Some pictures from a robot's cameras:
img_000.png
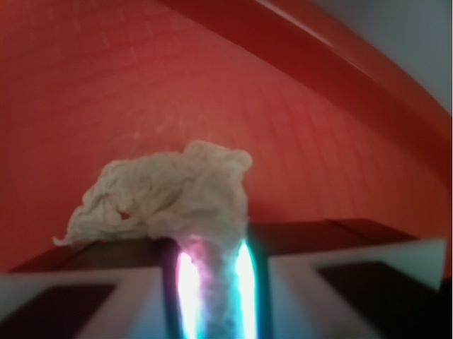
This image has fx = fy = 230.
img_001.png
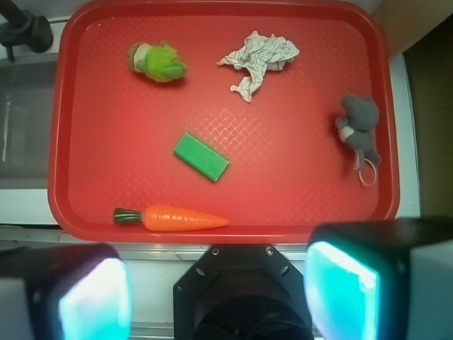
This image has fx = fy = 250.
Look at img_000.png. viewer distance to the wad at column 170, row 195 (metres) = 0.075
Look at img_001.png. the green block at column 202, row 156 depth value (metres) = 0.284
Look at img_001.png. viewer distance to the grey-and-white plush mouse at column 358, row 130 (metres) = 0.275
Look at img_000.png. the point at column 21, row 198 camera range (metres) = 0.082
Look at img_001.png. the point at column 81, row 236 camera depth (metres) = 0.274
